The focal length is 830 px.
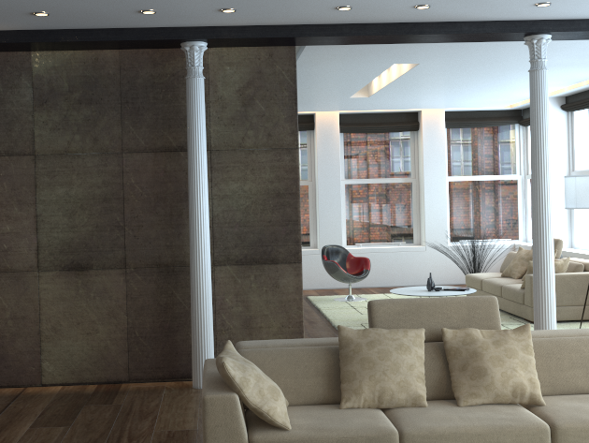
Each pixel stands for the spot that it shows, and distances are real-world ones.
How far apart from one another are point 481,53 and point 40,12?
182 inches

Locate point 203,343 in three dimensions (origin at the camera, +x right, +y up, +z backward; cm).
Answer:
(-76, -102, -693)

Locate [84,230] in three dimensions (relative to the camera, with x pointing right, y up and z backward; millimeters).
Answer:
(-1821, -81, -7110)

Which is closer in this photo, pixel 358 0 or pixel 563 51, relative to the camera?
pixel 358 0

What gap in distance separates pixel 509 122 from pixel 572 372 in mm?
10256

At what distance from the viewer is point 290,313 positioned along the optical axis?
24.0ft

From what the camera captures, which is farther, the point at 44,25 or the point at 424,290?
the point at 424,290

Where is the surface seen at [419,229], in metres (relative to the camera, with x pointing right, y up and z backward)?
(2.18, -0.14, -14.65)

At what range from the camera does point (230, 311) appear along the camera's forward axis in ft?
23.8

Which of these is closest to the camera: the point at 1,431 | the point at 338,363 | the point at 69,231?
the point at 338,363

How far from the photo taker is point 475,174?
48.4 feet

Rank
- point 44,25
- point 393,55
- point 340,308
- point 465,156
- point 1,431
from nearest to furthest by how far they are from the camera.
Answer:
point 1,431 → point 44,25 → point 393,55 → point 340,308 → point 465,156

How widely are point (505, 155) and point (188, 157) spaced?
29.9 feet

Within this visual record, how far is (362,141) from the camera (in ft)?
47.7

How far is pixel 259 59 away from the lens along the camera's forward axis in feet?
23.7

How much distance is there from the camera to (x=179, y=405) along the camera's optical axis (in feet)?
21.0

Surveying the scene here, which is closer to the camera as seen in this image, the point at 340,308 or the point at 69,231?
the point at 69,231

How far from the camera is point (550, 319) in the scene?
23.6 feet

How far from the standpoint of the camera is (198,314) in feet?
22.7

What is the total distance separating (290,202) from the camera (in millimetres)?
7279

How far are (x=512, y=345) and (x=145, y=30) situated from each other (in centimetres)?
383

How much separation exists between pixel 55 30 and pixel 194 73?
118cm

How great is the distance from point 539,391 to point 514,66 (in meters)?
5.67
